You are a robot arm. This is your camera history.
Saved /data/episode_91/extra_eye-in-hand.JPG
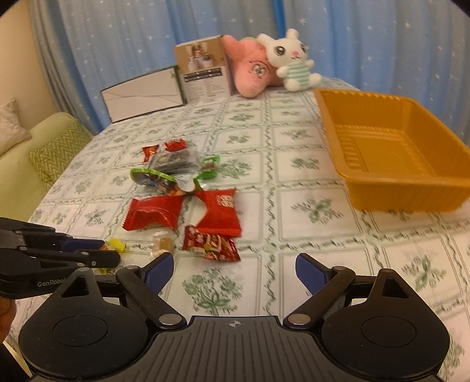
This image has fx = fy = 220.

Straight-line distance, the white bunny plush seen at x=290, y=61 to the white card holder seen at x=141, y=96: 0.44 m.
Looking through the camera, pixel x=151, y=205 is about 0.23 m away.
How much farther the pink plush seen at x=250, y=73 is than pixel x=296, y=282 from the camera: 0.34 m.
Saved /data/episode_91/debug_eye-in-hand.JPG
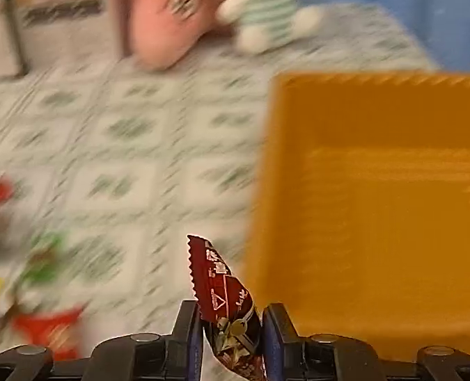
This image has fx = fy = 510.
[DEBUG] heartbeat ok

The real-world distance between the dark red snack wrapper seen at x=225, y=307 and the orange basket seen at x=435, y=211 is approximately 0.28 m.
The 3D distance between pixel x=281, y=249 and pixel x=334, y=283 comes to 0.06 m.
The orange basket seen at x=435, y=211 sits 0.37 m from the camera.
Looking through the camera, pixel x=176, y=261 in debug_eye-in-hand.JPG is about 0.35 m away.
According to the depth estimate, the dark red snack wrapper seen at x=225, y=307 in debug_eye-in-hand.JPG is 0.13 m from the camera.
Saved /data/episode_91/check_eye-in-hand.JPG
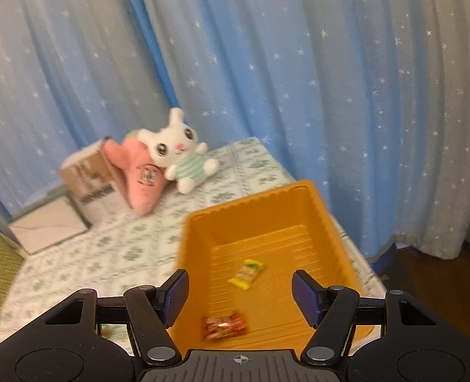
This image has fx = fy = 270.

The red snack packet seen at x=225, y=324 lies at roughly 0.30 m from the camera.
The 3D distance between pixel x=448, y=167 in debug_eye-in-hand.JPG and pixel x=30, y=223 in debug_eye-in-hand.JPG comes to 0.35 m.
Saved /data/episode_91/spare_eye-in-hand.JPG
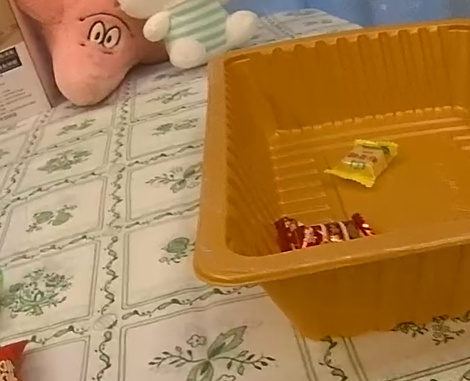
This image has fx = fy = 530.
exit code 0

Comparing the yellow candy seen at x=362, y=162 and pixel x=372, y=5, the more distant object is pixel x=372, y=5.
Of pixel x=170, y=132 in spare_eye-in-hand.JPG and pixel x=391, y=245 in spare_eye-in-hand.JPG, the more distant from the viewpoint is pixel x=170, y=132 in spare_eye-in-hand.JPG.
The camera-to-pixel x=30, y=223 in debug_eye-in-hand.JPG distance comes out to 0.40 m.
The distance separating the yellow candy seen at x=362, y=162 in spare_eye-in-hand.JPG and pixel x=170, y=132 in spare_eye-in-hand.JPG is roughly 0.18 m.
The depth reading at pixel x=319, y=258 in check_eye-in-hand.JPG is 0.35 m.
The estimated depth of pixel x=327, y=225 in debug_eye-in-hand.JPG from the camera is 0.37 m.
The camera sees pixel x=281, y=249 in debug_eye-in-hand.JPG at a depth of 0.29 m.
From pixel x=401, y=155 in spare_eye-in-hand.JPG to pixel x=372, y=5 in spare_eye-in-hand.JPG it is 0.56 m.
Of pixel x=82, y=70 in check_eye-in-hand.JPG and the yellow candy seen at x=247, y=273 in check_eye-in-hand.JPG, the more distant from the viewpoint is pixel x=82, y=70 in check_eye-in-hand.JPG.
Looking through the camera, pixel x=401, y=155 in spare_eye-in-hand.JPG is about 0.35 m away.
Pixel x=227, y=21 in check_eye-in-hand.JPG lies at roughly 0.67 m from the camera.
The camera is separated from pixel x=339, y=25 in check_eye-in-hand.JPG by 0.61 m.
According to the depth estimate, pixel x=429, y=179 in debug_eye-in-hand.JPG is 0.40 m from the camera.
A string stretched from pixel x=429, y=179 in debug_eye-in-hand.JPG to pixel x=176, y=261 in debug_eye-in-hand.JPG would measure 0.21 m.
